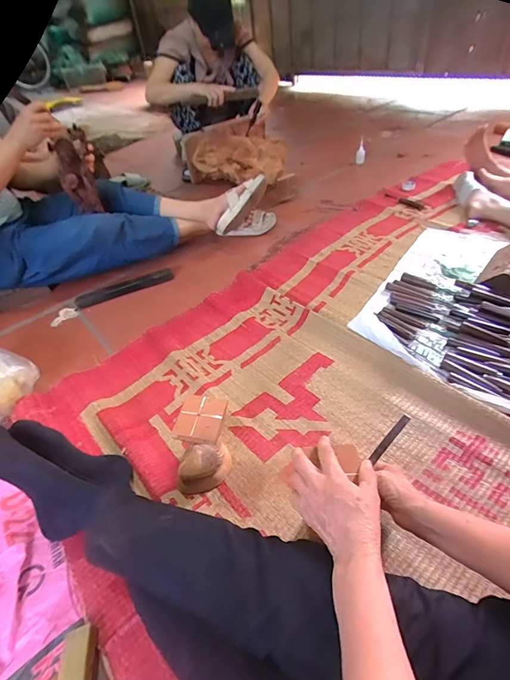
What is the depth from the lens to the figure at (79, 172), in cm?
103.9
